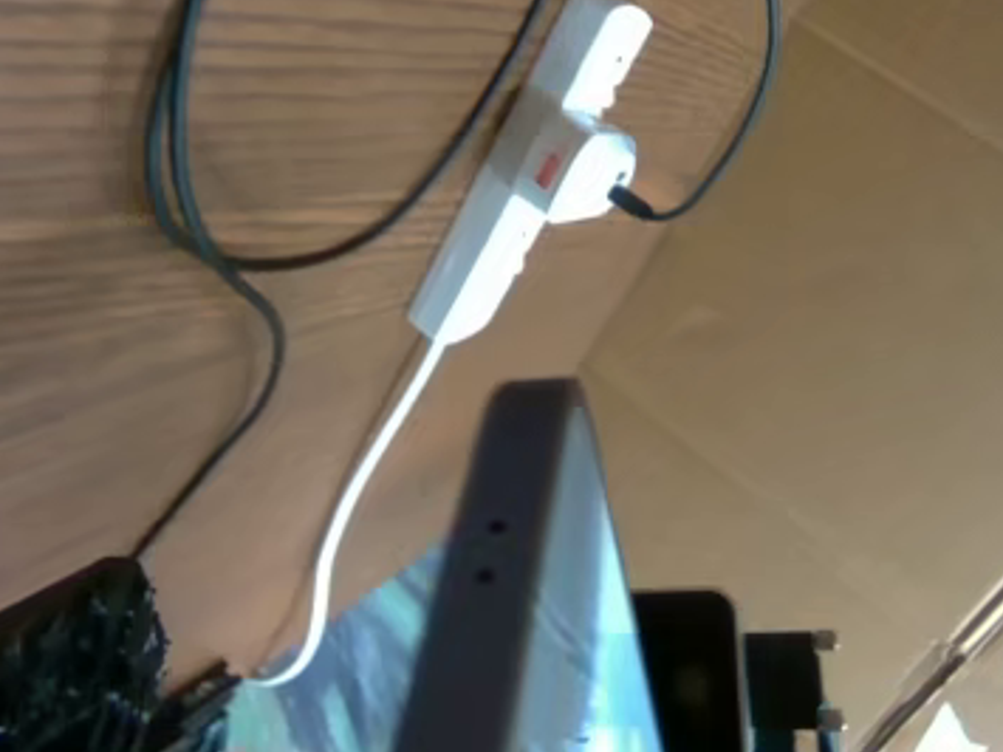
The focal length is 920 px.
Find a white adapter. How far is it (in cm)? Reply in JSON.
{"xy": [560, 156], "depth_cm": 44.3}
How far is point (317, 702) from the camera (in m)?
1.004
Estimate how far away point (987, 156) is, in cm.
74.5
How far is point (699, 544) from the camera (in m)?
0.894
